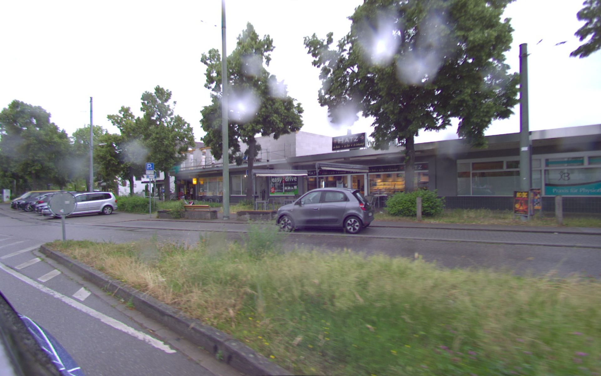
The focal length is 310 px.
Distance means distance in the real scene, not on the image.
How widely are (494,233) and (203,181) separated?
32.5 m

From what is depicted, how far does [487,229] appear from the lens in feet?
33.1

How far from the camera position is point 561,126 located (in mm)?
14215

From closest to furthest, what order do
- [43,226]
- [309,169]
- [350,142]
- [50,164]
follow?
1. [43,226]
2. [350,142]
3. [309,169]
4. [50,164]

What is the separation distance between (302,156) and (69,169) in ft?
137

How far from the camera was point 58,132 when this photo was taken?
141ft

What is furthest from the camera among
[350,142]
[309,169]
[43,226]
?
[309,169]

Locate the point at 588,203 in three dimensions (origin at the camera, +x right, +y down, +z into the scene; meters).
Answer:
(13.79, 0.75, 14.74)

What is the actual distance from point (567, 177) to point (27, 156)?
2104 inches

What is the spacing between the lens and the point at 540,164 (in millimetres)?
15901

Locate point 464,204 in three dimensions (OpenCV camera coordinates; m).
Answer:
(9.84, 0.98, 18.27)

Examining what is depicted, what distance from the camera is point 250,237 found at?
35.1 feet

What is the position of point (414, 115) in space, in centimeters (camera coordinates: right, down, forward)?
(507, -297, 1329)

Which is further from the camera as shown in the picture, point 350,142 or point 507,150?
point 350,142

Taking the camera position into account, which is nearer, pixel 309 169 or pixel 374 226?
pixel 374 226

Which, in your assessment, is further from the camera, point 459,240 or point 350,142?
point 350,142

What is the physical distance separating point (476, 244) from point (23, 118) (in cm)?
5115

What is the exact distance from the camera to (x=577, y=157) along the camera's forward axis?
15194 millimetres

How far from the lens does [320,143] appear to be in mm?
29116

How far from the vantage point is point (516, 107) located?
1325 cm

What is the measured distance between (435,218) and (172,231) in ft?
37.1

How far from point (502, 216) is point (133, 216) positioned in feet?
68.0

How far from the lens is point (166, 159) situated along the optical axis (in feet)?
94.9
